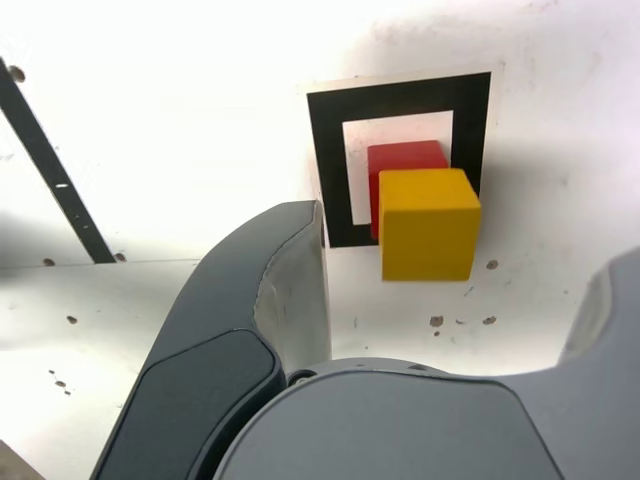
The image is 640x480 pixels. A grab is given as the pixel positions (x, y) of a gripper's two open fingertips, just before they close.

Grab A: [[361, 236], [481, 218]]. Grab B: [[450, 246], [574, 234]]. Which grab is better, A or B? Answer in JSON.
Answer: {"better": "A", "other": "finger_hits_object"}

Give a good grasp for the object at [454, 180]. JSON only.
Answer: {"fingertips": [[357, 218], [486, 210]]}

